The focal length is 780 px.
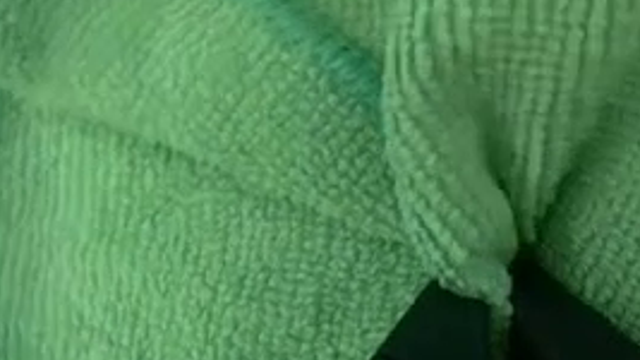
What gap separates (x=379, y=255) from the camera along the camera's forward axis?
0.110m

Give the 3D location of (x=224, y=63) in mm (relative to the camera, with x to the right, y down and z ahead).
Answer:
(-13, -17, 113)

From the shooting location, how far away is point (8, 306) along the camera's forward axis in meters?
0.128

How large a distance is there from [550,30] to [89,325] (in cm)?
8.1

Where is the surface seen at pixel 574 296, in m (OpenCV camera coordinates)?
(0.029, 0.013, 0.087)

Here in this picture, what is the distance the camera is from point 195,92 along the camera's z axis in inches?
4.52

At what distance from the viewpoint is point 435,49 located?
94mm

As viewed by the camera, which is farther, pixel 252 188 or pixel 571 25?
pixel 252 188

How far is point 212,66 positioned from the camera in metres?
0.114

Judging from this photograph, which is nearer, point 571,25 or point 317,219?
point 571,25

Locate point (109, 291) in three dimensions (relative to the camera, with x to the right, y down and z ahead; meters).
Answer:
(-0.031, 0.017, 0.122)

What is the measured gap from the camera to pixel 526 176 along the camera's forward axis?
9.6 centimetres

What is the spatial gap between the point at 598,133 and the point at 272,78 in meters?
0.045

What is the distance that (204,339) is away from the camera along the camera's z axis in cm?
11.7

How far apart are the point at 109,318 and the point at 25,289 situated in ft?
0.049

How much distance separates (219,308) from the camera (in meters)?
0.117

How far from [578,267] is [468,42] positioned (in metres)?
0.032

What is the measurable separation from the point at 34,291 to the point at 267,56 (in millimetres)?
52

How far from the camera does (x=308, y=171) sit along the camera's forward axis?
0.110 metres
